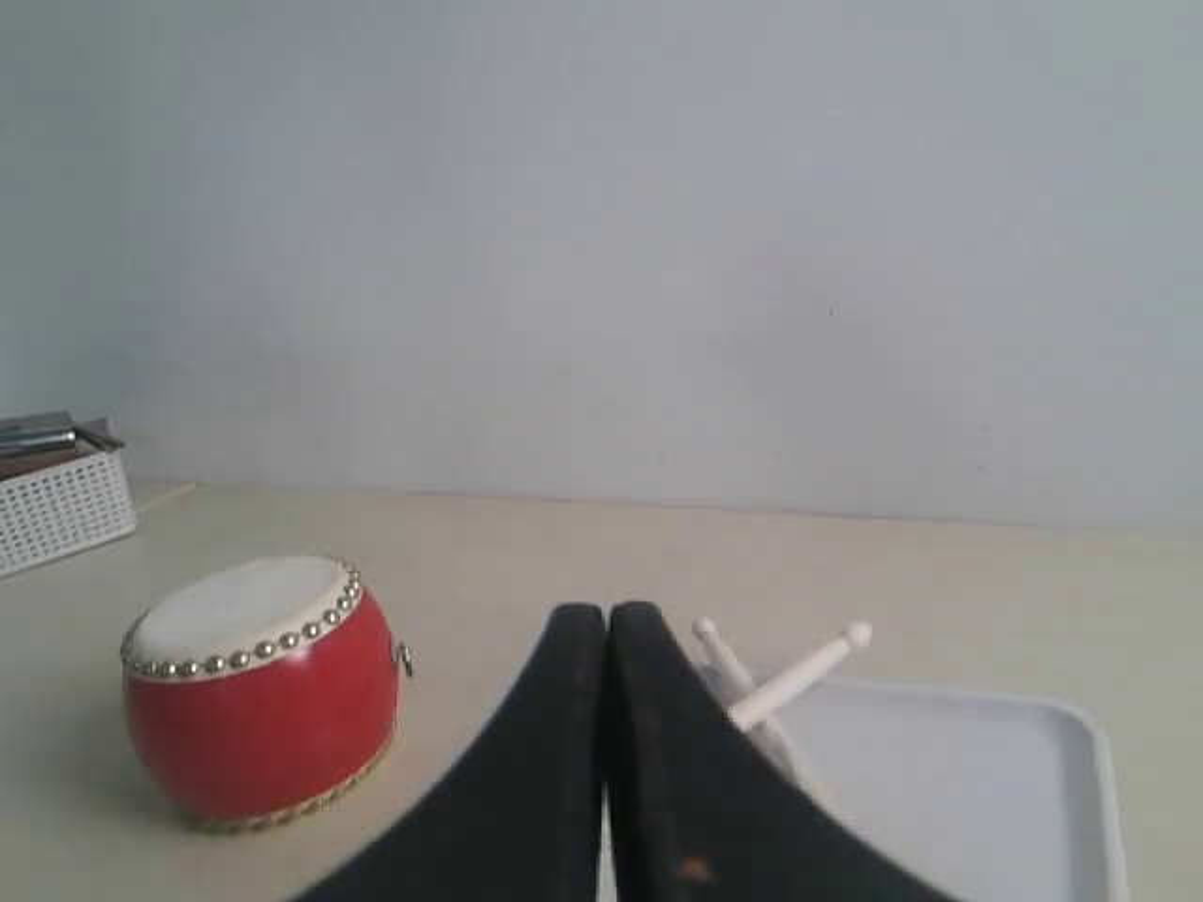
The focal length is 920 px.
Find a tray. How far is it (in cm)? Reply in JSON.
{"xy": [978, 792], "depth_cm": 42.2}
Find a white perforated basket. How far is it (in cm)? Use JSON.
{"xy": [57, 510], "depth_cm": 89.5}
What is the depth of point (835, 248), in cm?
63.4
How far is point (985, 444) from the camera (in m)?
0.641
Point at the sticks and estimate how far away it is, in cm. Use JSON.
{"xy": [799, 669], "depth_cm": 48.2}
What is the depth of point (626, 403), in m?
0.759
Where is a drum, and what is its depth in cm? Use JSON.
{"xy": [260, 698], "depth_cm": 44.0}
